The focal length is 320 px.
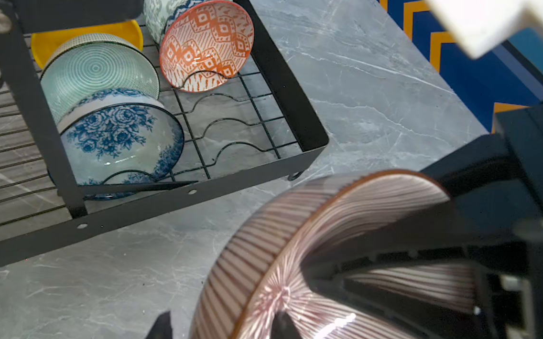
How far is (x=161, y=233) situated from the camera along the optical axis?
0.322 meters

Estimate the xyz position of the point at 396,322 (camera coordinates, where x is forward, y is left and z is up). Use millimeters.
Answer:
(135, -46, -54)

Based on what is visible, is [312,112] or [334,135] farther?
[334,135]

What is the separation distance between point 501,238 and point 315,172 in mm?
325

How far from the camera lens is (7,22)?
9.6cm

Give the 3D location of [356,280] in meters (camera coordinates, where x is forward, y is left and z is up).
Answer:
(0.144, -0.034, -0.043)

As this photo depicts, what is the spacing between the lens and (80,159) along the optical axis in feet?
0.942

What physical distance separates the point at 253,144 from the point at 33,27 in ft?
1.015

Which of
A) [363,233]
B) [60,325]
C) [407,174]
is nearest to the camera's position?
[407,174]

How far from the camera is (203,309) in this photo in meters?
0.093

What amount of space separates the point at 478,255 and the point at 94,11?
151 millimetres

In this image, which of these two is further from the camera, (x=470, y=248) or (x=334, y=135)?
(x=334, y=135)

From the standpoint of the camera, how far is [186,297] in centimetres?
30.7

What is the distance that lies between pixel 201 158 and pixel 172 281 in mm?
122

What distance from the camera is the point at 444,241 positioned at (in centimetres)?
10.7

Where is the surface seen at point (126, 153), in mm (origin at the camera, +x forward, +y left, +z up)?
(320, 153, 15)

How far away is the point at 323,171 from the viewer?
16.76 inches

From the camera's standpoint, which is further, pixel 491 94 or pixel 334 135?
pixel 491 94

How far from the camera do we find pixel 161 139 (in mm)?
312

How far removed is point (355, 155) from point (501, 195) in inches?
13.93

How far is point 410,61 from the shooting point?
1.954ft

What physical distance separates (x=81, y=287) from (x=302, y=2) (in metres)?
0.537

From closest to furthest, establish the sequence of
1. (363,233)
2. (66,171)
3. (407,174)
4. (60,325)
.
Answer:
(407,174) < (363,233) < (66,171) < (60,325)
